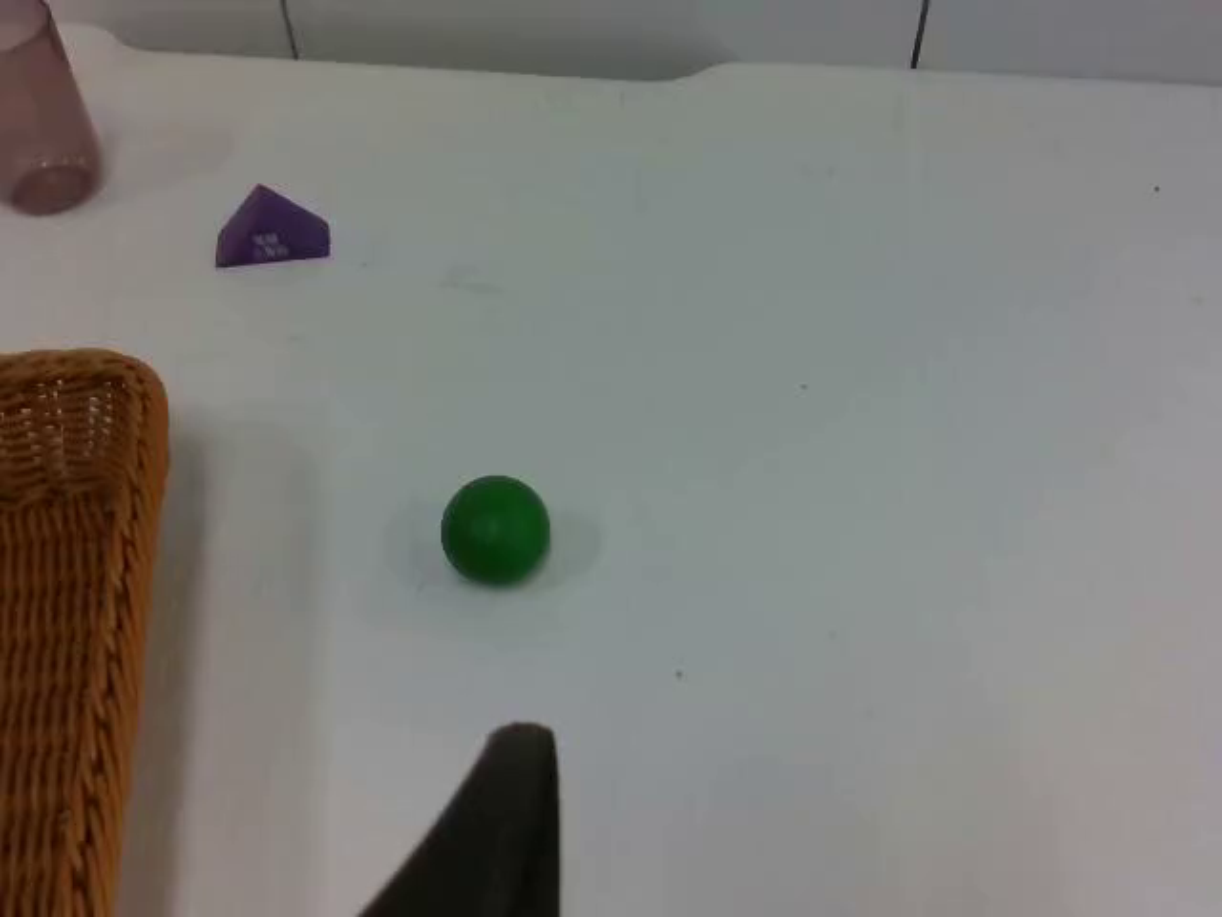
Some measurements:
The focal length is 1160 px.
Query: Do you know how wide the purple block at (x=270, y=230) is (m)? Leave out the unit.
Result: 0.051
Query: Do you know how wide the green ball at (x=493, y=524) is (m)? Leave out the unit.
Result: 0.043
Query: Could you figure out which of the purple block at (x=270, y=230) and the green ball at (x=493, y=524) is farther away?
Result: purple block
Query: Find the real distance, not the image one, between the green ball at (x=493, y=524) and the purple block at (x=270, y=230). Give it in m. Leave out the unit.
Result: 0.256
